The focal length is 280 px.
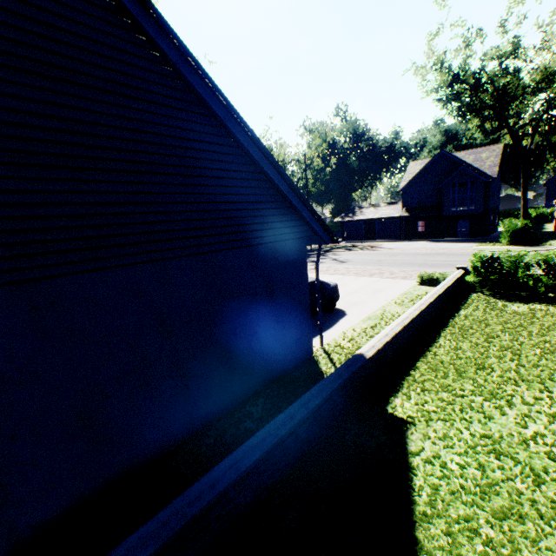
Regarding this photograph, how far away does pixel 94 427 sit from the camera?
424 cm

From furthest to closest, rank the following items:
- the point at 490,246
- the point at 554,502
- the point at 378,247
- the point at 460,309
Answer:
the point at 378,247
the point at 490,246
the point at 460,309
the point at 554,502

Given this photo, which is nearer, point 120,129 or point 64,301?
point 64,301

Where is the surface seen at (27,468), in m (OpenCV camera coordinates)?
(-3.34, 2.54, 3.70)

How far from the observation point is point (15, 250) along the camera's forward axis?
3.47 m

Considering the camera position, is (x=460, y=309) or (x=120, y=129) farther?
(x=460, y=309)

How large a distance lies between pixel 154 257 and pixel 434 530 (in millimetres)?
5508

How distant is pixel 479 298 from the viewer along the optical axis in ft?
39.6

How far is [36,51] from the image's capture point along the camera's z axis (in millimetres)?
3492

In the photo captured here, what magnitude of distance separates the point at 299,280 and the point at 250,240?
6.71 feet

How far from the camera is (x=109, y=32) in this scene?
159 inches

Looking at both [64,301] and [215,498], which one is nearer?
[215,498]

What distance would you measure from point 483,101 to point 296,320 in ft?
101

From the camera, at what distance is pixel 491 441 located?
4734 mm

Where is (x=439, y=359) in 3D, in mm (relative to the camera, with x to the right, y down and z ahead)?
(4289, 2162, 7398)

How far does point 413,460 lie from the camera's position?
4.50 m

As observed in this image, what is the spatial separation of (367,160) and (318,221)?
227 feet

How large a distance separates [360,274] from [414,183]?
26.8m

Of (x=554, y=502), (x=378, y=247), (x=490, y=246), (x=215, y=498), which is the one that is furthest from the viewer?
(x=378, y=247)

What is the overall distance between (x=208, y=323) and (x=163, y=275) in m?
1.36

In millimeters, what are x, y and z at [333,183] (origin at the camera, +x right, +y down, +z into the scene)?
(13432, -22950, 67688)

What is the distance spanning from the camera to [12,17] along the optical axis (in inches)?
131

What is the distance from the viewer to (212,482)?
3.51 metres
